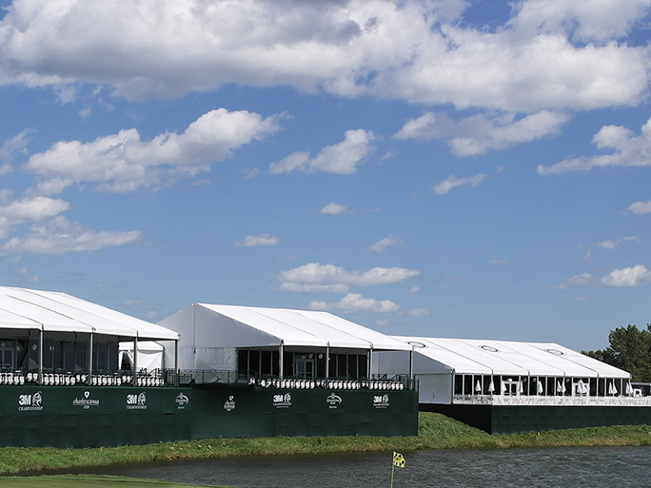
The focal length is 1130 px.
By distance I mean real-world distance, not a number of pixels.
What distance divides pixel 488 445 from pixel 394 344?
30.7 feet

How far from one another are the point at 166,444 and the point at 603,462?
2211cm

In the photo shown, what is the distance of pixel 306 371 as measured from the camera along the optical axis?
7029cm

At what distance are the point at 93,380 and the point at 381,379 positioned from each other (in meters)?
23.8

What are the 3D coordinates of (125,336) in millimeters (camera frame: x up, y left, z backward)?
(-4632, 9967, -55884)

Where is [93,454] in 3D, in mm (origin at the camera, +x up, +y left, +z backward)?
(-9052, 9973, -47782)

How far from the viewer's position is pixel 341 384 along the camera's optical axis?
208ft

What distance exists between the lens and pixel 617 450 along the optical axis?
68651 mm

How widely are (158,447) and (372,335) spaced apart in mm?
25046

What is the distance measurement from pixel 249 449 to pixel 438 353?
24462mm

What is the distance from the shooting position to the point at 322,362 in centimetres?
7166

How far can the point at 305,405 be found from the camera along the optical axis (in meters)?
61.0

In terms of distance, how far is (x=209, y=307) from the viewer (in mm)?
67604

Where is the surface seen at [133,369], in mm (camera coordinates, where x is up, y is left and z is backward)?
(-6834, 10387, -60637)

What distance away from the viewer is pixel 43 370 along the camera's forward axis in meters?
51.3

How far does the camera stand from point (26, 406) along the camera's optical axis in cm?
4615

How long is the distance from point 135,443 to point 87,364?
10.7 m

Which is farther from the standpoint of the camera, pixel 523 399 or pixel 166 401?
pixel 523 399

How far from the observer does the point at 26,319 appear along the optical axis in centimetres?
5029
